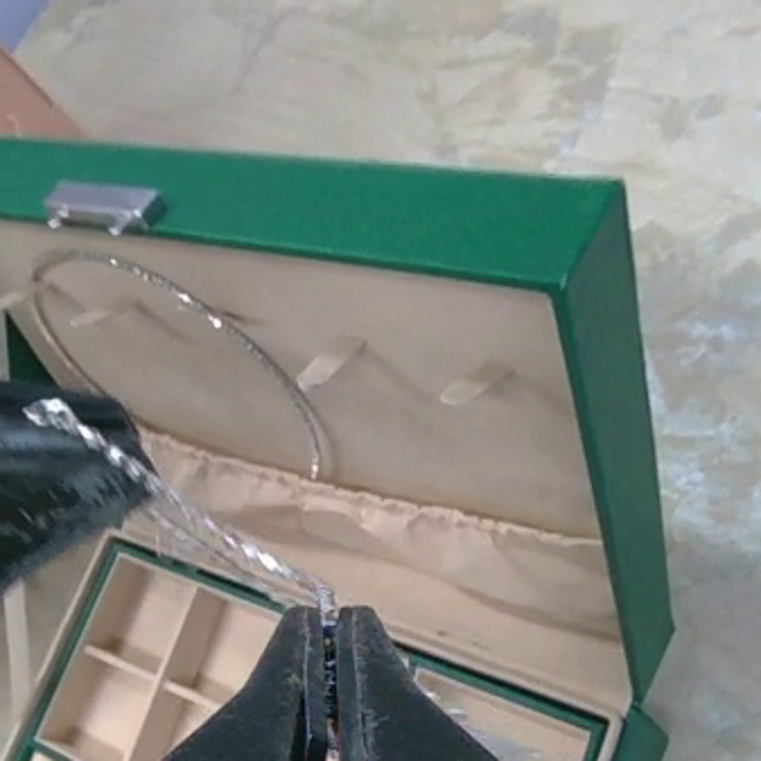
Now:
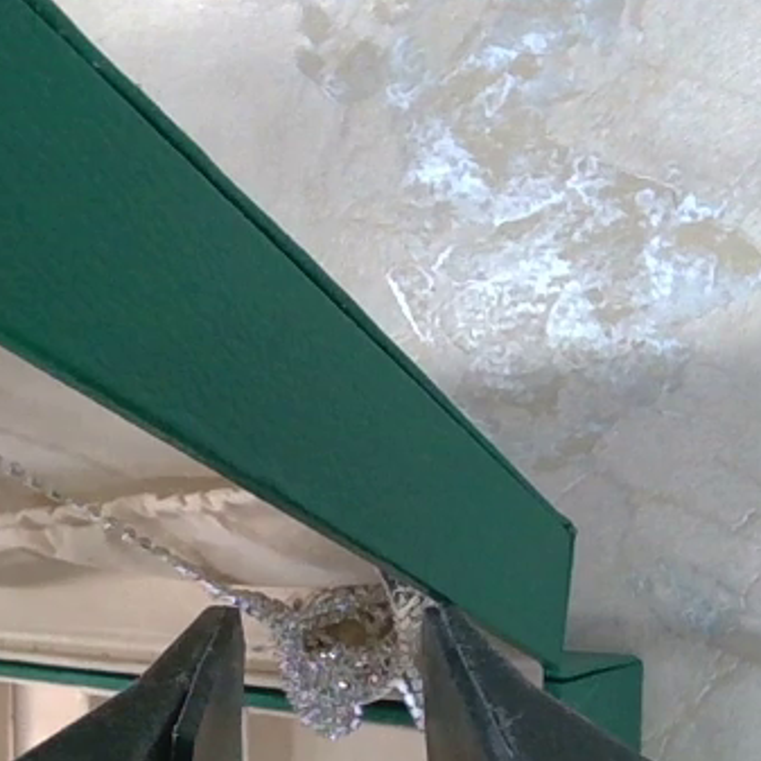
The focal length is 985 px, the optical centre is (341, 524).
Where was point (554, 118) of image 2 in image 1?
[724, 383]
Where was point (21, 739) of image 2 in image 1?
[213, 646]
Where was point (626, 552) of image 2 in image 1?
[681, 667]
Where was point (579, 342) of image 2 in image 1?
[693, 526]
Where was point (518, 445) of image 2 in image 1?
hidden
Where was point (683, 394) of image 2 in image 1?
[751, 581]
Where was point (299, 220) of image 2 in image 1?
hidden
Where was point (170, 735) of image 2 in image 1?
on the gripper
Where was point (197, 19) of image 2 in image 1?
hidden
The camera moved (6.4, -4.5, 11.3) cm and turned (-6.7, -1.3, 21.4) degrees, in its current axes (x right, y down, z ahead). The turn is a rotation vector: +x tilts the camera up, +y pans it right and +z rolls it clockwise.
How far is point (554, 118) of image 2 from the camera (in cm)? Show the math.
Same point in image 1: (724, 383)
Lens distortion: small
Without the rotation = (724, 383) rotated by (6.7, 1.3, -21.4) degrees = (659, 122)
Shift in x = 659 - 554 = 105 px
Pixels from centre = 659 - 341 = 318 px
Depth = (focal length * move right - pixels from centre * move ahead) / shift = (985 * 6.4 - 318 * 11.3) / 105 = (6304 - 3593.4) / 105 = 2710.6 / 105 = 25.8 cm
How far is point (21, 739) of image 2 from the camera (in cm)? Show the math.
Same point in image 1: (213, 646)
Lens distortion: small
Without the rotation = (213, 646) rotated by (6.7, 1.3, -21.4) degrees = (268, 566)
Shift in x = 268 - 21 = 247 px
Pixels from centre = 268 - 341 = -73 px
Depth = (focal length * move right - pixels from centre * move ahead) / shift = (985 * 6.4 - (-73) * 11.3) / 247 = (6304 - (-824.9)) / 247 = 7128.9 / 247 = 28.9 cm
